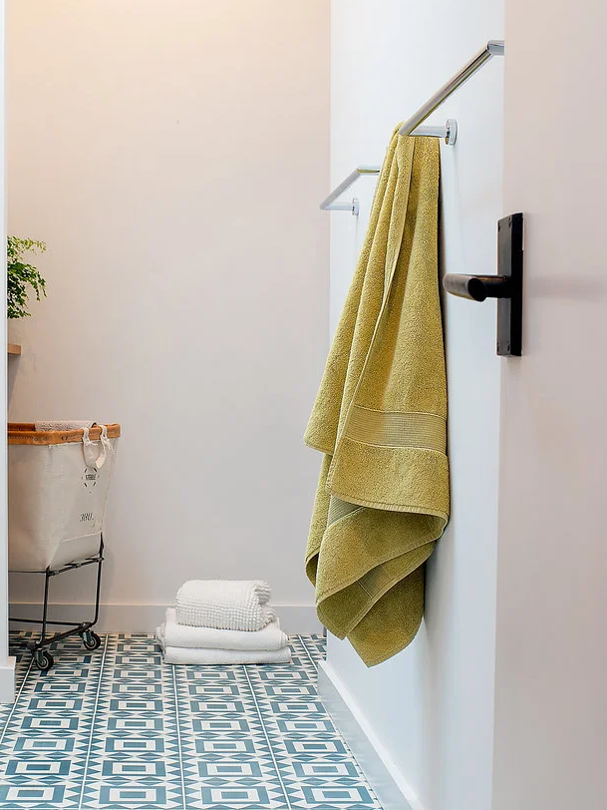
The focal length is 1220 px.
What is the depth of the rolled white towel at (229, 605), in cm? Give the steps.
Endpoints: (175, 605), (268, 606)
True size: about 27.9 cm
Size in pixels = sqrt((268 - 175)^2 + (606 - 605)^2) = 93 px
Depth = focal length * true size / size in pixels = 1220 * 27.9 / 93 = 366.0 cm
